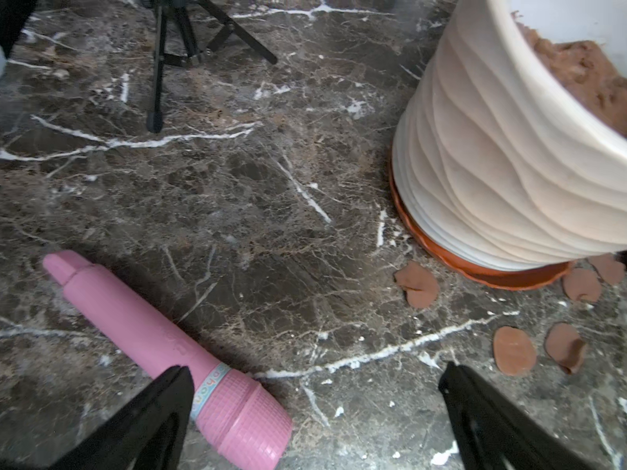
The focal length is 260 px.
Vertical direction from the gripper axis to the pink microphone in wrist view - down
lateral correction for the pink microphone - 4.8cm left
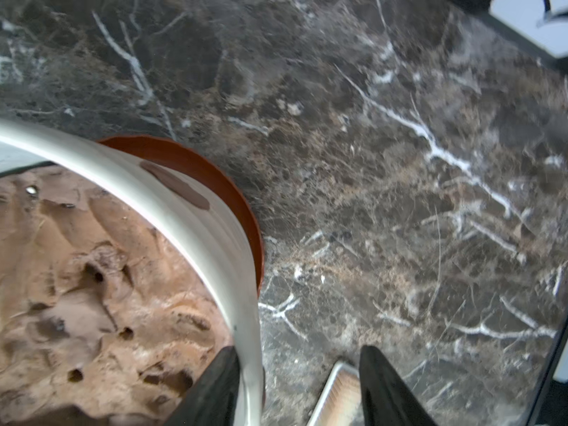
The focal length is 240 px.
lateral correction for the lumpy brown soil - 11.1cm left
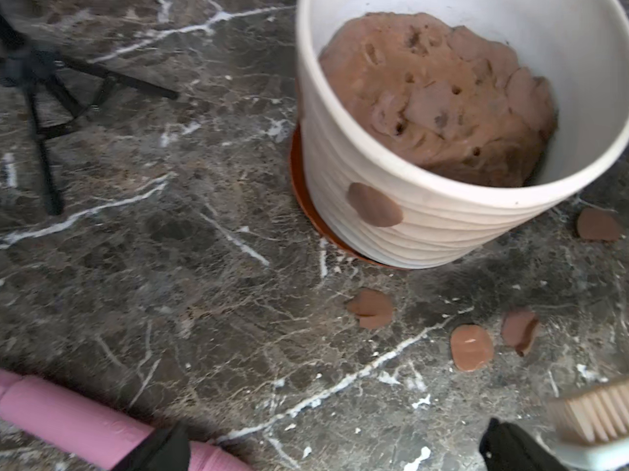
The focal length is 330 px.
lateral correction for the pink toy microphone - 20.7cm left
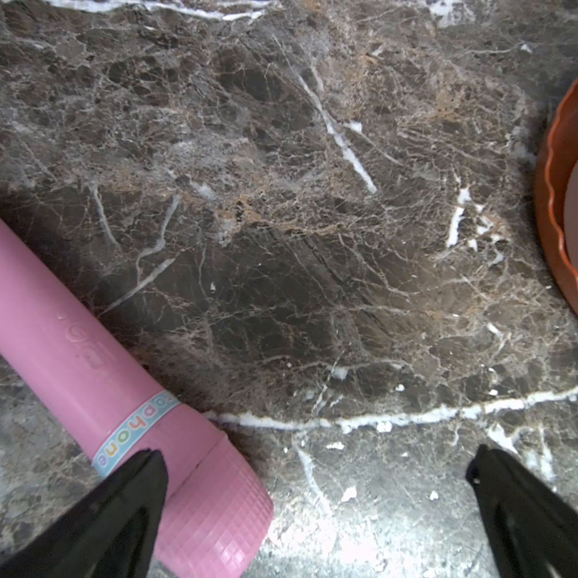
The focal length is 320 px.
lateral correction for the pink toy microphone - 7.7cm left
